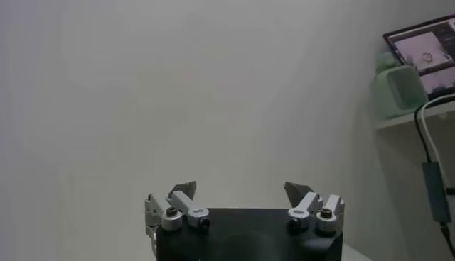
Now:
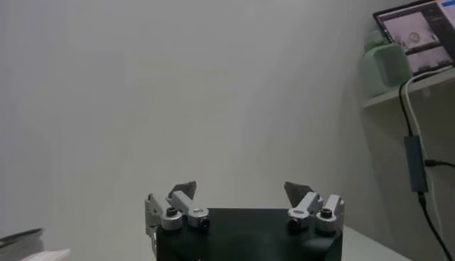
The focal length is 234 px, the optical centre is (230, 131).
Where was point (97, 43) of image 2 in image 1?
[111, 70]
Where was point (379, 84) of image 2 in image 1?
[393, 107]
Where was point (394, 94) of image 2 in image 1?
[410, 118]
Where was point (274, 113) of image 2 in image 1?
[286, 136]
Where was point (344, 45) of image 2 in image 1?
[355, 66]
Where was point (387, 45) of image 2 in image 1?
[400, 67]
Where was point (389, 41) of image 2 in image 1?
[402, 62]
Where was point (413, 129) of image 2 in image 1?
[431, 155]
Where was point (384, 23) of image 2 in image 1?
[395, 43]
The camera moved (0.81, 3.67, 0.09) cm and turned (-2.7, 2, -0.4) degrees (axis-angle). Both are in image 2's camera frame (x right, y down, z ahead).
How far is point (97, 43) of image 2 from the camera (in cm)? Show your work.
Match in image 1: (111, 70)
Lens distortion: small
With the camera's turn undone = (111, 70) rotated by (2.7, -2, 0.4) degrees = (99, 56)
Parallax in y = 56 − 43 = 13 px
Pixels from centre = 56 − 131 = -75 px
Depth = (focal length × move down − pixels from centre × move ahead) / parallax = (234 × 3.67 − (-75) × 0.09) / 13 = (858.78 − (-6.75)) / 13 = 865.53 / 13 = 66.6 cm
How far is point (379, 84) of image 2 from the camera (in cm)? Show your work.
Match in image 1: (393, 107)
Lens distortion: small
With the camera's turn undone = (393, 107) rotated by (2.7, -2, 0.4) degrees = (382, 98)
Parallax in y = 98 − 84 = 14 px
Pixels from centre = 98 − 131 = -33 px
Depth = (focal length × move down − pixels from centre × move ahead) / parallax = (234 × 3.67 − (-33) × 0.09) / 14 = (858.78 − (-2.97)) / 14 = 861.75 / 14 = 61.6 cm
